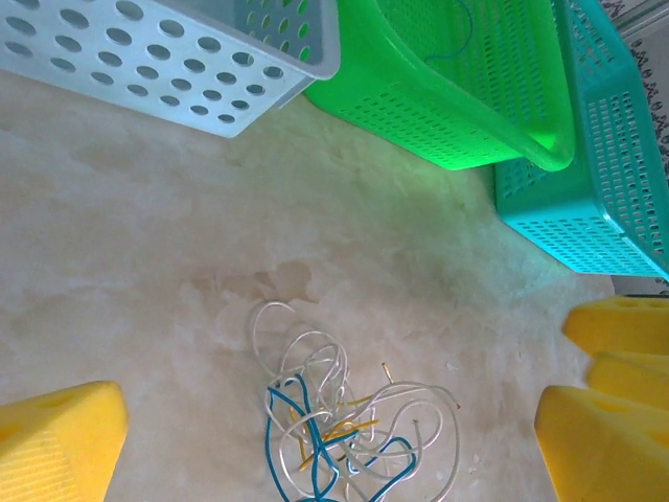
Taking depth into account, pixel (285, 300) and pixel (324, 313) are 1.1in apart.
The range offset of pixel (581, 51) beyond pixel (324, 313) is 11.8in.
Between pixel (243, 166) and pixel (64, 175), the one more in the foreground is pixel (64, 175).
Between pixel (285, 300) and pixel (425, 54), the more distant from the lens is pixel (425, 54).
The distance from the camera to pixel (651, 258) is 14.9in.
Going straight from pixel (64, 175) to pixel (581, 51) covers 25.4in.
